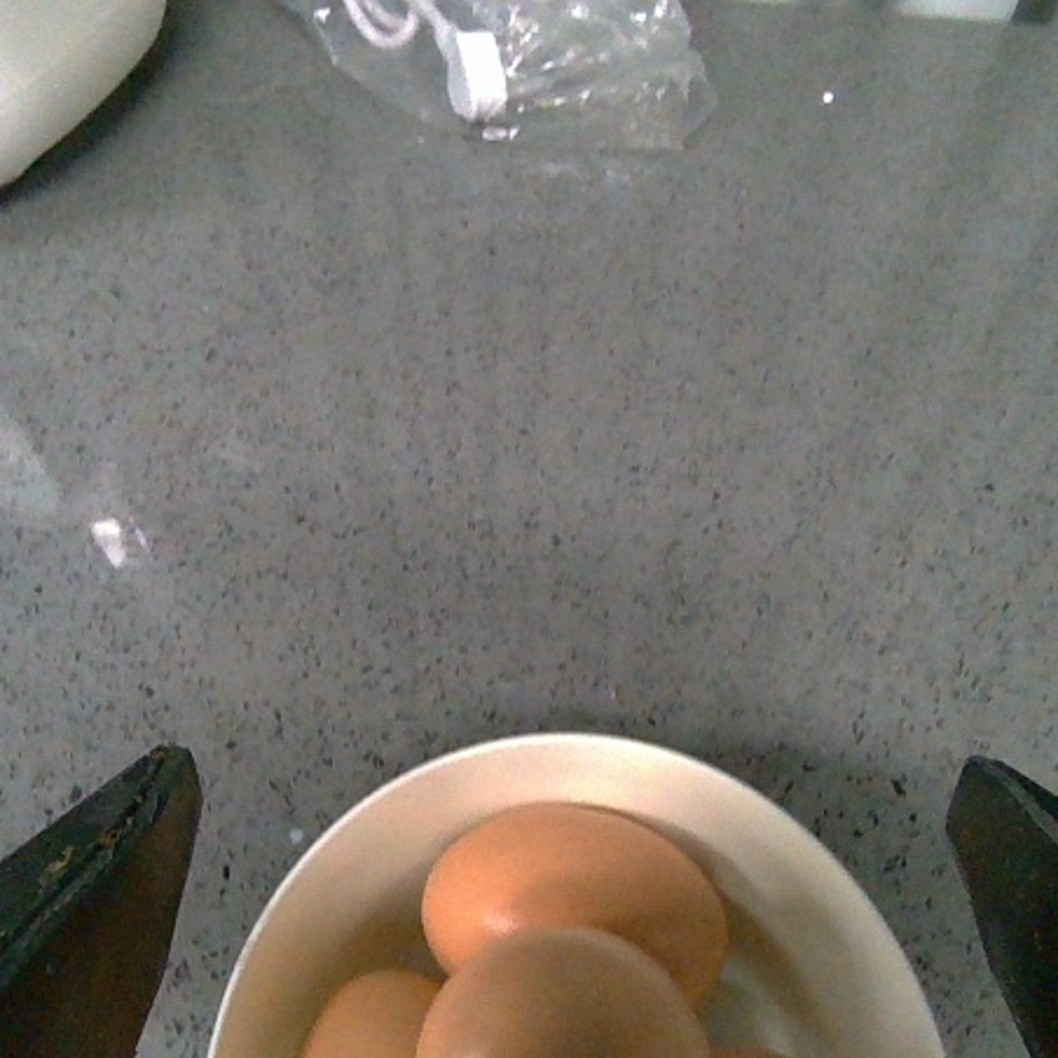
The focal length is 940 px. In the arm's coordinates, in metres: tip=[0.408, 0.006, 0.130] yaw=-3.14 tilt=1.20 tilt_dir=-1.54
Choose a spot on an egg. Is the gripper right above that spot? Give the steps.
Egg: pixel (541, 864)
Going straight down, the gripper lands at: (553, 907)
Error right in the picture ≈ -0.001 m
Error up in the picture ≈ 0.018 m
Picture right, in the arm's axes = (cos(yaw), sin(yaw)) = (cos(-3.14), sin(-3.14)) = (-1.000, -0.002)
Picture up, in the arm's axes = (-sin(yaw), cos(yaw)) = (0.002, -1.000)
Move = error right * picture right + error up * picture up = -0.001 * (-1.000, -0.002) + 0.018 * (0.002, -1.000) = (0.001, -0.018) m
New position = tip + move = (0.408, 0.006) + (0.001, -0.018) = (0.409, -0.012) m
Distance to move = sqrt(0.001^2 + (-0.018)^2) = 0.018 m
Lined up (within 0.02 m)? 0.018 < 0.02, so yes
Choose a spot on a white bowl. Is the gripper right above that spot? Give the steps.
White bowl: pixel (818, 988)
Going straight down, the gripper lands at: (553, 907)
Error right in the picture ≈ 0.048 m
Error up in the picture ≈ 0.000 m
Picture right, in the arm's axes = (cos(yaw), sin(yaw)) = (cos(-3.14), sin(-3.14)) = (-1.000, -0.002)
Picture up, in the arm's axes = (-sin(yaw), cos(yaw)) = (0.002, -1.000)
Move = error right * picture right + error up * picture up = 0.048 * (-1.000, -0.002) + 0.000 * (0.002, -1.000) = (-0.048, 0.000) m
New position = tip + move = (0.408, 0.006) + (-0.048, 0.000) = (0.360, 0.006) m
Distance to move = sqrt((-0.048)^2 + 0.000^2) = 0.048 m
Lined up (within 0.02 m)? 0.048 >= 0.02, so no
